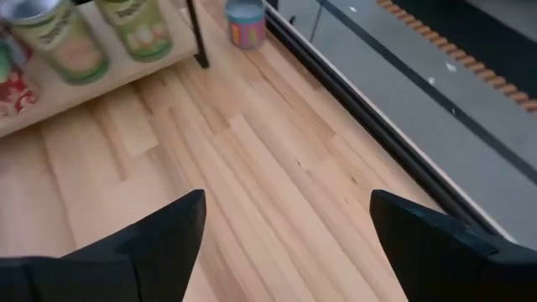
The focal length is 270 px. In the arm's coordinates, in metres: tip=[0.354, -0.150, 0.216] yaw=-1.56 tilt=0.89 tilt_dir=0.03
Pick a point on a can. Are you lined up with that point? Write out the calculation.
Can: at (49, 24)
Spot straight below the gripper: (280, 272)
Gap right in the picture: about -0.248 m
Gap up in the picture: about 0.230 m
Picture right, in the arm's axes = (cos(yaw), sin(yaw)) = (cos(-1.56), sin(-1.56)) = (0.011, -1.000)
Picture up, in the arm's axes = (-sin(yaw), cos(yaw)) = (1.000, 0.011)
Move = gap right * picture right + gap up * picture up = -0.248 * (0.011, -1.000) + 0.230 * (1.000, 0.011) = (0.227, 0.251) m
New position = tip + move = (0.354, -0.150) + (0.227, 0.251) = (0.581, 0.101) m
Length of the move = sqrt(0.227^2 + 0.251^2) = 0.338 m
Lined up (within 0.02 m)? 0.338 >= 0.02, so no
